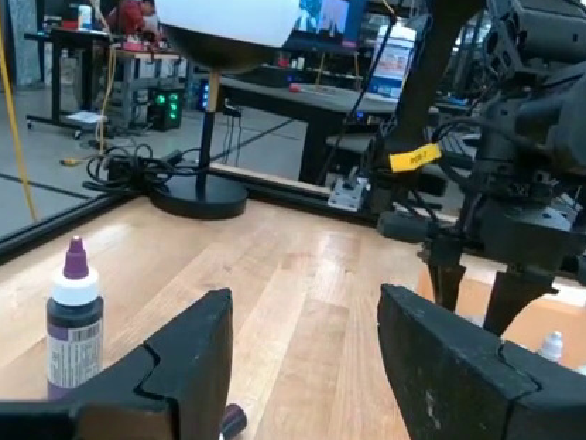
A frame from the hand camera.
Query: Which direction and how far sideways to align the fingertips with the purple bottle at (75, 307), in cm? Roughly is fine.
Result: left: 12 centimetres
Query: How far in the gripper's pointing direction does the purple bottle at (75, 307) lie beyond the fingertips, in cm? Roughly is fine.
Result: 15 centimetres
